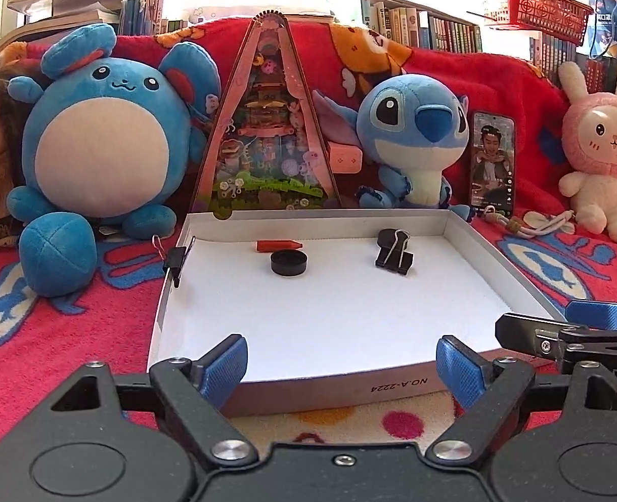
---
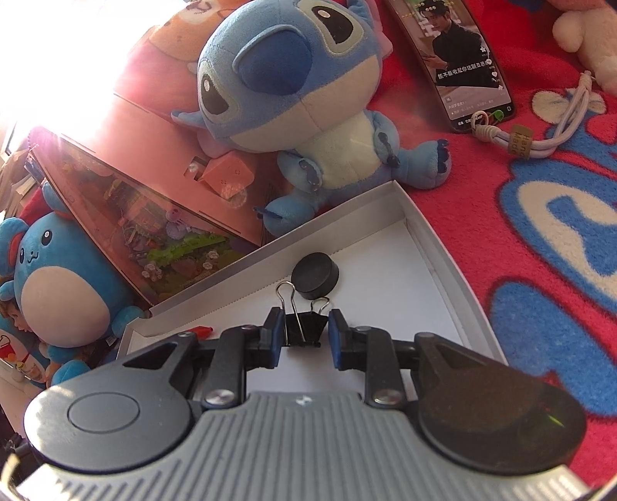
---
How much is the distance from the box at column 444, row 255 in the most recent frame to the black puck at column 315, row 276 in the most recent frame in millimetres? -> 90
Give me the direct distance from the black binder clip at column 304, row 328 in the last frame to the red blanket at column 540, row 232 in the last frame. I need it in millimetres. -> 149
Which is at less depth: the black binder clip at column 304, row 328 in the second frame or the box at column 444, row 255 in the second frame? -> box
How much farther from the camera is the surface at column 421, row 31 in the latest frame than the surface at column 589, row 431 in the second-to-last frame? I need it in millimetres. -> 145
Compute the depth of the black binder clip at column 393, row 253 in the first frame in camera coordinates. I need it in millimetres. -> 366
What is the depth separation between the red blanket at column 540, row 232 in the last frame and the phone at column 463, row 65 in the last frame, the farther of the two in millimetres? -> 73
